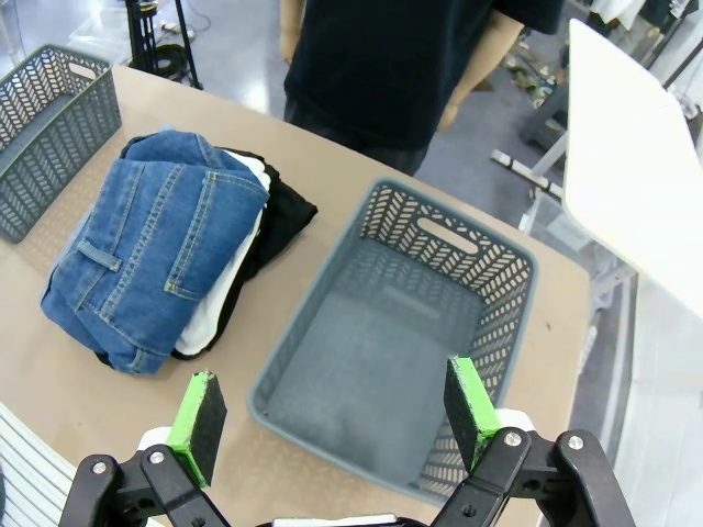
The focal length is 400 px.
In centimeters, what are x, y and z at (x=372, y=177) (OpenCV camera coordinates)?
(3.3, -14.8, 60.9)

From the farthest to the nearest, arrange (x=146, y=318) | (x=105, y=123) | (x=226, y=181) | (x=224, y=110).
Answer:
(x=224, y=110) → (x=105, y=123) → (x=226, y=181) → (x=146, y=318)

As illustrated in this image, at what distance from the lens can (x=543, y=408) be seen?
50.0 centimetres

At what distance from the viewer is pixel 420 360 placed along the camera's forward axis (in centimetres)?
49.4

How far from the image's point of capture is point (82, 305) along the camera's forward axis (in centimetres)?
32.7

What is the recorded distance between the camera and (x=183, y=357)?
43.9 centimetres

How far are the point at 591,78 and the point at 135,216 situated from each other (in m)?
1.257

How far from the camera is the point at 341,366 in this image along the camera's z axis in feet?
1.556

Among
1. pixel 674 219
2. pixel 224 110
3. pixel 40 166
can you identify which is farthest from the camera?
pixel 674 219

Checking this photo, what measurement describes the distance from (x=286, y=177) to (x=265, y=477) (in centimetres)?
41.2

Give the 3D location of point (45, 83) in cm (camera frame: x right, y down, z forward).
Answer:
(-56.9, -35.1, 52.3)

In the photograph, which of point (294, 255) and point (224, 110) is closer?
point (294, 255)

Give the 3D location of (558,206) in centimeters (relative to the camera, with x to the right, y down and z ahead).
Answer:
(98.4, -31.2, 171.5)

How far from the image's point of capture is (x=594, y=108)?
0.899m

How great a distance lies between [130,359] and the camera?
34.2cm

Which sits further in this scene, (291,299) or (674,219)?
(674,219)

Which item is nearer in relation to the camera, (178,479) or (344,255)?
(178,479)

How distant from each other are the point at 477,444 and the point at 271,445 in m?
0.379

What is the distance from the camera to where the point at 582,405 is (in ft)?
4.813

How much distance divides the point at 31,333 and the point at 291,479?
1.289 feet

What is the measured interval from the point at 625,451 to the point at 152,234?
183.7cm

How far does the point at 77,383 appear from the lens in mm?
401

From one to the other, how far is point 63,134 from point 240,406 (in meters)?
0.456
